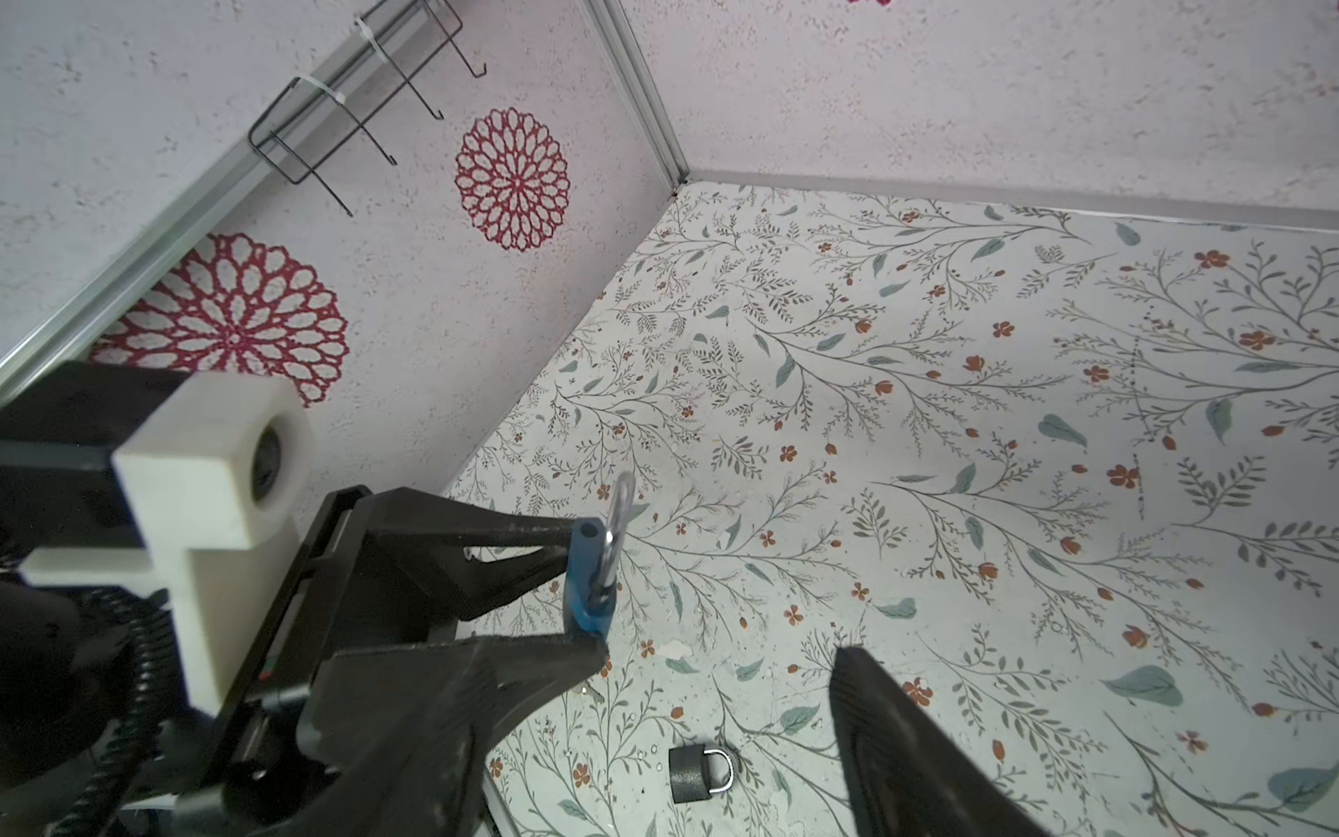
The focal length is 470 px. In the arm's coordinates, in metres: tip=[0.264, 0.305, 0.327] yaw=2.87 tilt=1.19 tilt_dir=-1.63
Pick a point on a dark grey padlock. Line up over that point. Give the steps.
Dark grey padlock: at (690, 765)
Going straight down, the gripper lands at: (876, 764)
Gap right in the image ≈ -0.127 m
Gap up in the image ≈ 0.003 m
Image right, in the arm's axes = (cos(yaw), sin(yaw)) = (cos(2.87), sin(2.87)) = (-0.963, 0.268)
Image up, in the arm's axes = (-sin(yaw), cos(yaw)) = (-0.268, -0.963)
Move = gap right · image right + gap up · image up = -0.127 · (-0.963, 0.268) + 0.003 · (-0.268, -0.963) = (0.121, -0.037) m
Target = tip + move = (0.264, 0.305) + (0.121, -0.037) = (0.385, 0.268) m
Length of the move = √(0.121² + (-0.037)²) = 0.127 m
Lined up to begin with (within 0.02 m)? 0.127 ≥ 0.02, so no
